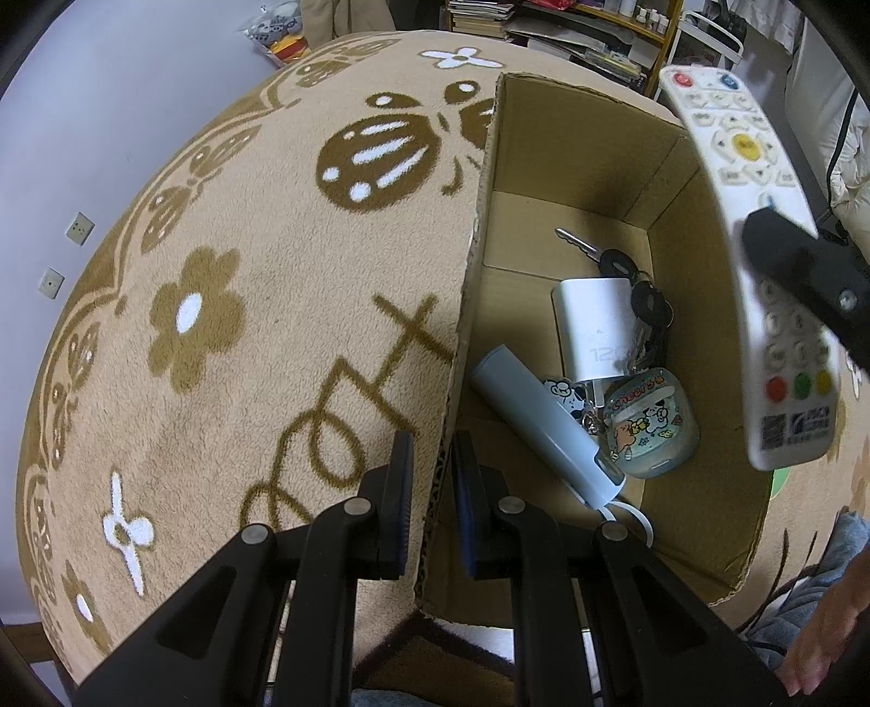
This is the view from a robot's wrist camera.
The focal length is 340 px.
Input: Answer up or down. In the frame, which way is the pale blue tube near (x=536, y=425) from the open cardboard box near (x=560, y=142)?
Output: down
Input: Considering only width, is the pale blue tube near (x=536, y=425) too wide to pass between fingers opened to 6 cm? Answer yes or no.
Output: no
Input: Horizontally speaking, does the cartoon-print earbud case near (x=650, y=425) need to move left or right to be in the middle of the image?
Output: left
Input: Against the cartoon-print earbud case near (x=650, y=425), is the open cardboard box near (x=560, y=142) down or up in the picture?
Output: up
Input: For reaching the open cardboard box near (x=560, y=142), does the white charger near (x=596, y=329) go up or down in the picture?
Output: up
